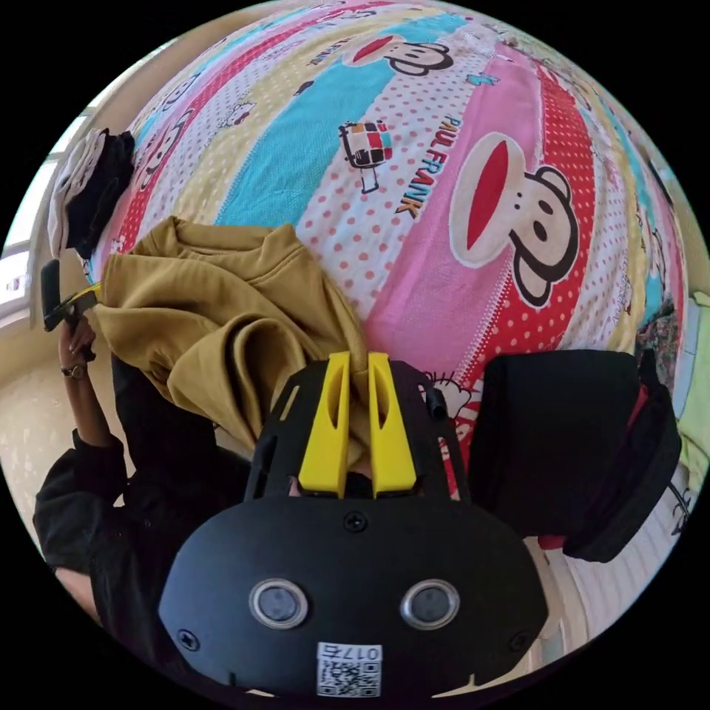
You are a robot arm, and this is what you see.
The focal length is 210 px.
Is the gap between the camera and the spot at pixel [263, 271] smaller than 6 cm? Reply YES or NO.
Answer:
NO
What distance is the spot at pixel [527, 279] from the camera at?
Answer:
14.6 cm or so.
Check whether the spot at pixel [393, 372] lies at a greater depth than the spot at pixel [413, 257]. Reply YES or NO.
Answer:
NO
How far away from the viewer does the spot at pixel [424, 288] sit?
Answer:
About 16.4 cm.
